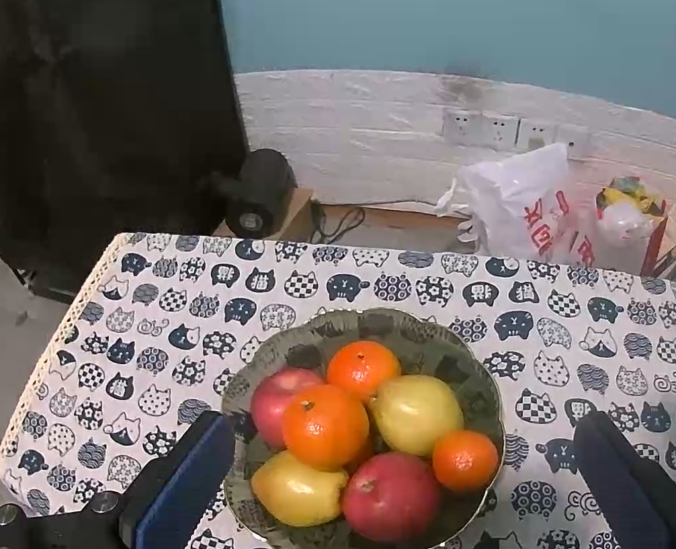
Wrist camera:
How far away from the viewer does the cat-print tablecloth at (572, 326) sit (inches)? 15.4
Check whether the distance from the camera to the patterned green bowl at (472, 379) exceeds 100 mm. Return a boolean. True
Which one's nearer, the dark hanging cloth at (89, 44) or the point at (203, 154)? dark hanging cloth at (89, 44)
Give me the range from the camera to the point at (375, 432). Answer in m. 0.315
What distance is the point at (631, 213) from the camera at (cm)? 65.8
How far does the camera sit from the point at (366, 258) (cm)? 48.1
